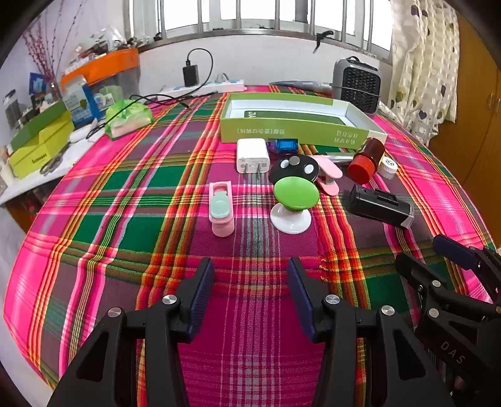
(1) Which half of the photo, right or left, would you crop off to get rid of the green tissue pack?
Solution: left
(2) To set a block down between the green-topped white knob and the power strip in the image, which side of the green-topped white knob should it go on, left or right?
Solution: left
(3) Which way should a wrist camera swing, left or right, to re-center its view from the green-topped white knob to the power strip?
Solution: left
(4) From the camera's view, which side of the black oval remote should I push, right or left, to slide it toward the green tissue pack?
Solution: right
(5) If you numbered the pink clip and the white charger from left to right, which would get number 1: the pink clip or the white charger?
Solution: the white charger
(6) Suppose two copies of the pink clip slid sideways at the same speed in opposite directions. Which way, left or right, is the one that exits the photo last going?
Solution: left
